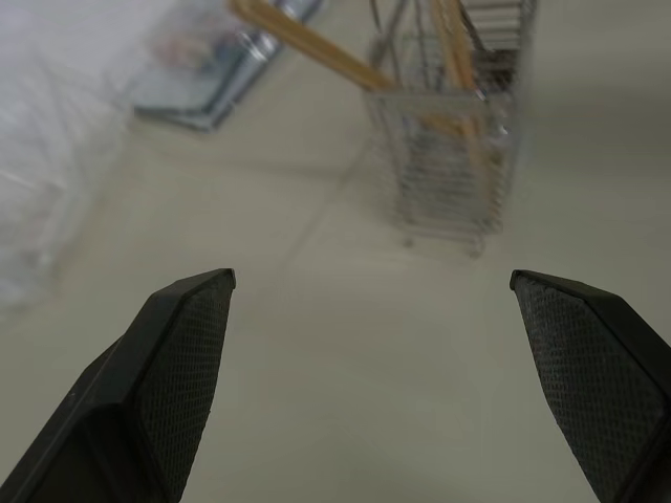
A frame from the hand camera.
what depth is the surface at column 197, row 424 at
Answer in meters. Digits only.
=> 0.076
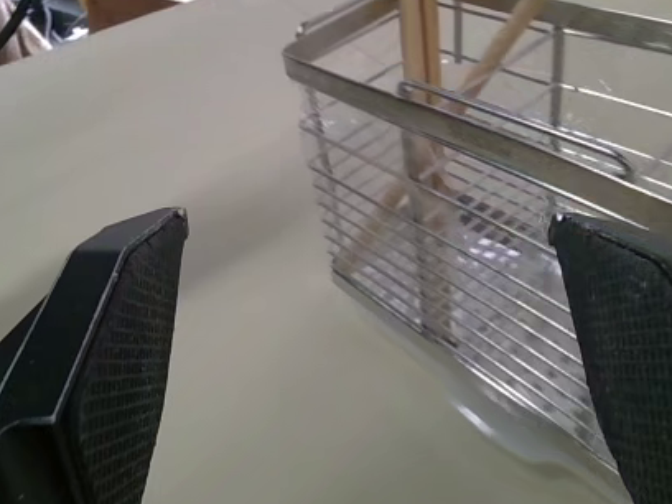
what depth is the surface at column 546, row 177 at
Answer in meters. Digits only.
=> 0.178
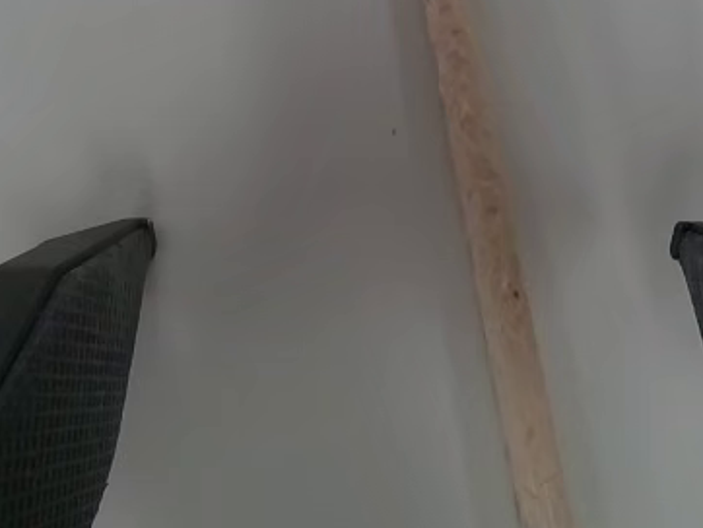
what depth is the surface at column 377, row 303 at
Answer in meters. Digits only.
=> 0.106
